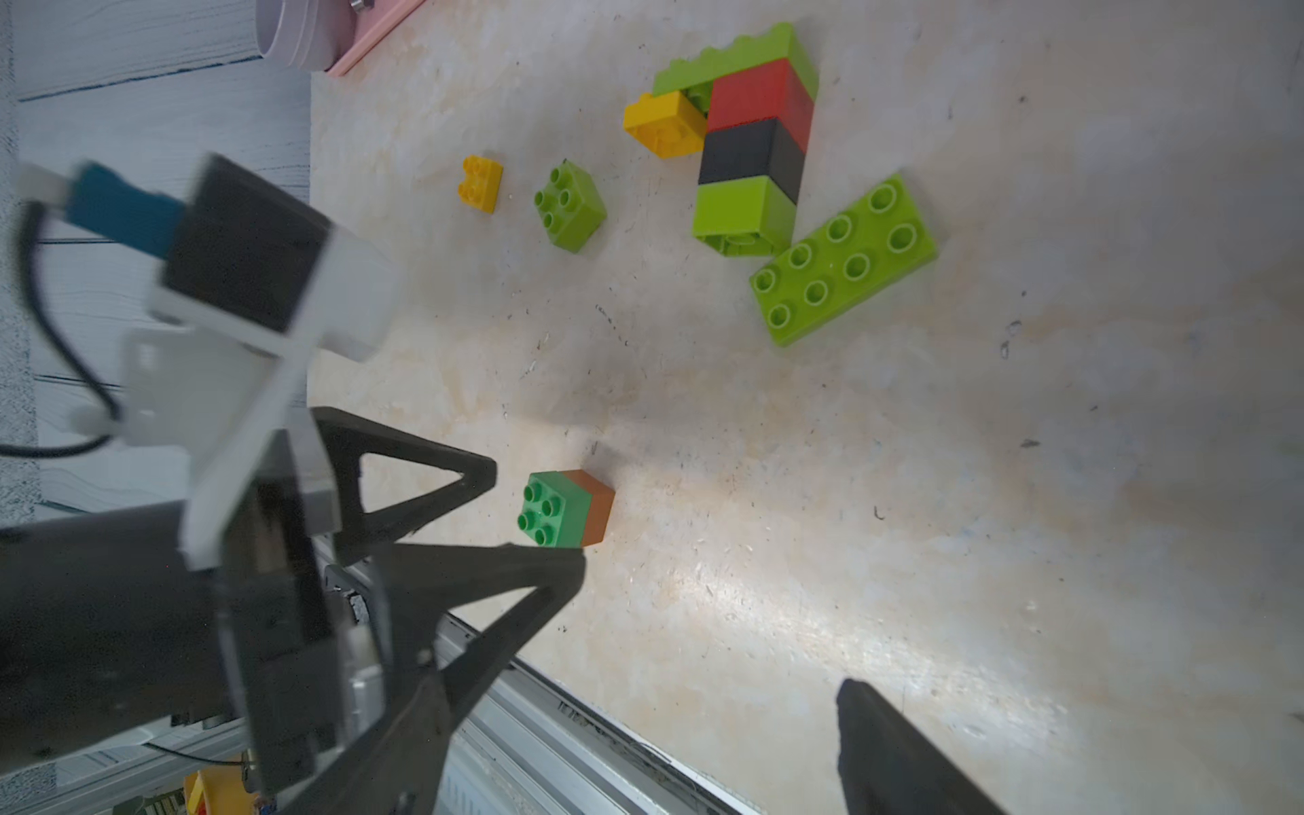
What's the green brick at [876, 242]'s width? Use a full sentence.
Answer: The true width of the green brick at [876, 242] is 0.032 m.
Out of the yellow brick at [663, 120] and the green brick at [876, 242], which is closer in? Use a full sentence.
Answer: Of the green brick at [876, 242] and the yellow brick at [663, 120], the one nearer the lens is the green brick.
